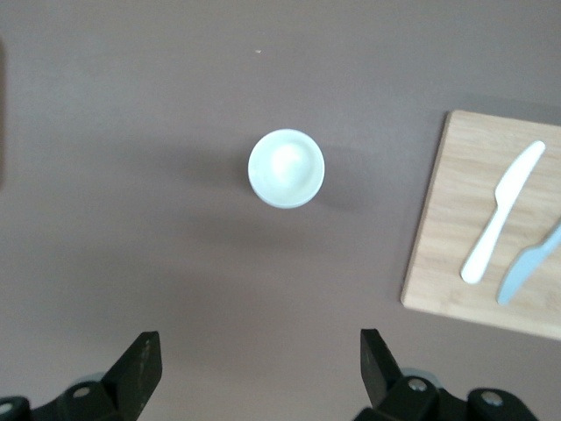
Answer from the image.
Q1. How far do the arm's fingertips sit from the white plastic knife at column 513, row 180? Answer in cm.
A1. 34.4

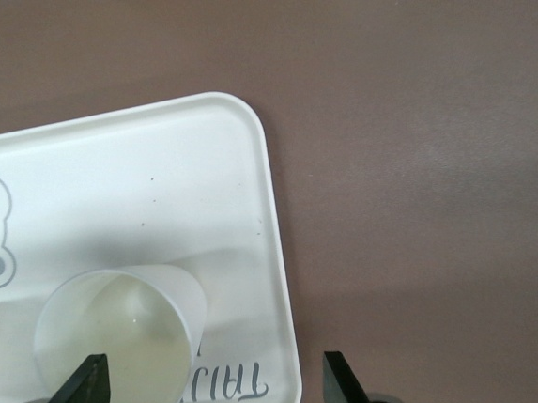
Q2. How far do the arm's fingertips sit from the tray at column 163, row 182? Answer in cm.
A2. 12.5

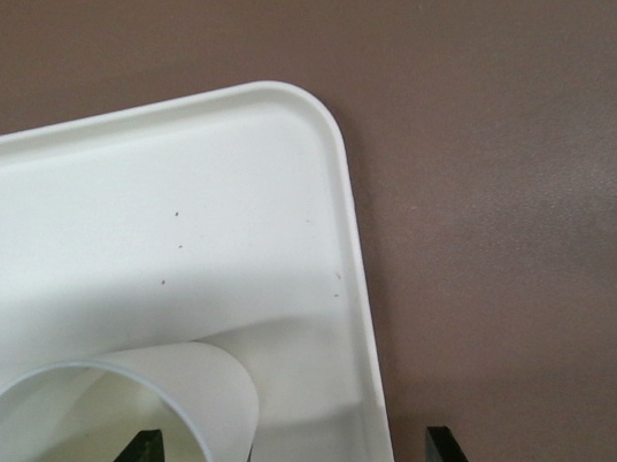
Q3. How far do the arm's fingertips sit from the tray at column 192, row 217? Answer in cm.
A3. 10.3

